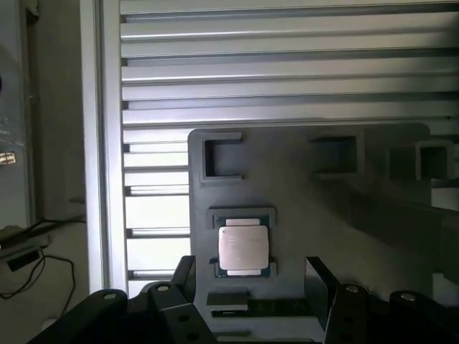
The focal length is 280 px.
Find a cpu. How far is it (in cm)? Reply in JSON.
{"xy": [244, 248], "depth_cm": 23.5}
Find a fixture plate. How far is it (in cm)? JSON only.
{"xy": [337, 216], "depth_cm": 24.9}
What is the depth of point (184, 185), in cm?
25.8
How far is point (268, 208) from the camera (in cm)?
24.0
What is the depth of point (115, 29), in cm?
25.6
